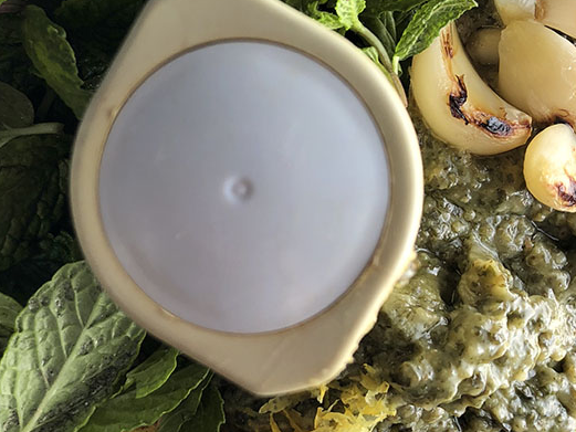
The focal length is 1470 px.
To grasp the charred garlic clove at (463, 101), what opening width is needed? To fit around the charred garlic clove at (463, 101), the fingers should spread 12 mm.
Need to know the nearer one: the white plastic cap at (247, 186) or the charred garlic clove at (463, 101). Between the white plastic cap at (247, 186) and the charred garlic clove at (463, 101), the lens is nearest to the white plastic cap.
